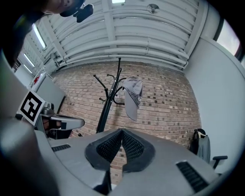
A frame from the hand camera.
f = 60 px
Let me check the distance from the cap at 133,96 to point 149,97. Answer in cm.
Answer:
Straight line: 62.8 centimetres.
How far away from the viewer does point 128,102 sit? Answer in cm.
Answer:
The camera is 24.9 centimetres from point 128,102.
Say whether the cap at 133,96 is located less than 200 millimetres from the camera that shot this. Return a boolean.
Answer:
false
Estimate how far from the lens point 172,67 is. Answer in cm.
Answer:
It's roughly 109.6 centimetres from the lens.
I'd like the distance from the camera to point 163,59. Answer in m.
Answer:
About 0.997 metres from the camera.
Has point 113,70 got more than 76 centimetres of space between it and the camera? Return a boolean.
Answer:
true
